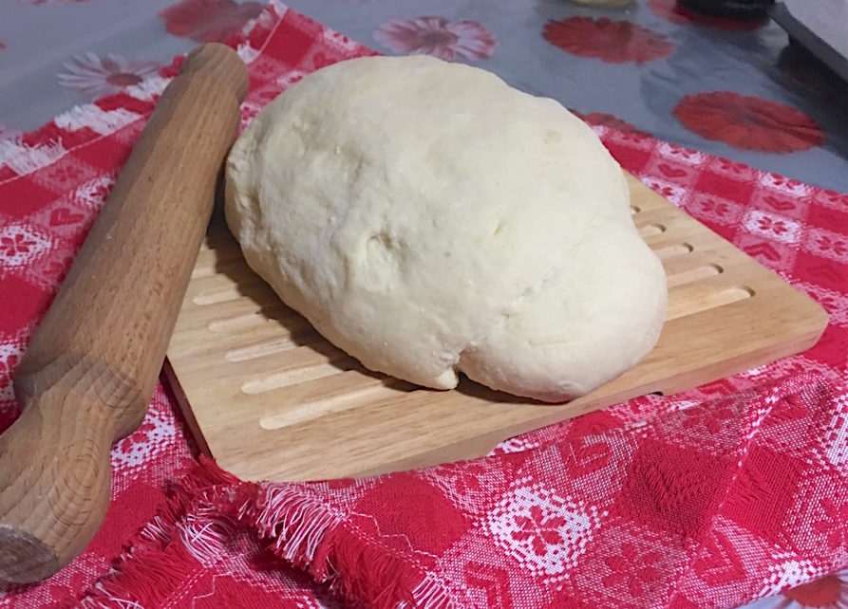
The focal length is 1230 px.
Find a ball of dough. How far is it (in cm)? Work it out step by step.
Location: (445, 227)
Opposite edges: (240, 136), (658, 325)
Size in the image = sqrt((658 - 240)^2 + (325 - 136)^2) = 459 px
True size ≈ 22.8 cm
Distance from the camera = focal length * true size / size in the image = 1230 * 22.8 / 459 = 61.1 cm
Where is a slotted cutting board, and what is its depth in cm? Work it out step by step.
Location: (404, 423)
Opposite edges: (180, 399), (821, 309)
Size in the image = sqrt((821 - 180)^2 + (399 - 309)^2) = 647 px
True size ≈ 33.2 cm
Distance from the camera = focal length * true size / size in the image = 1230 * 33.2 / 647 = 63.1 cm
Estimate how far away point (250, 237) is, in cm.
65.7
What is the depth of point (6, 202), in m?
0.740
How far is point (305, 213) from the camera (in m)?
0.628
